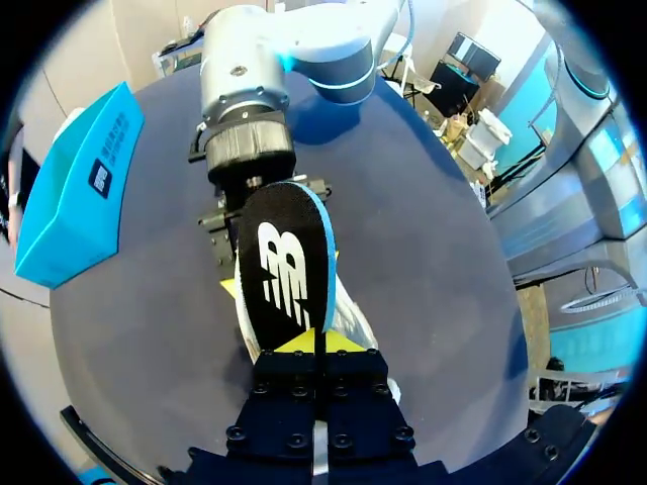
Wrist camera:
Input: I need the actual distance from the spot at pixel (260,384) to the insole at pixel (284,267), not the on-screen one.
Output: 7 cm
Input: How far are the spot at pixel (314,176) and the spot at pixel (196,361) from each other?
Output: 30 cm
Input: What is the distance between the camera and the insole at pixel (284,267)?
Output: 12 cm
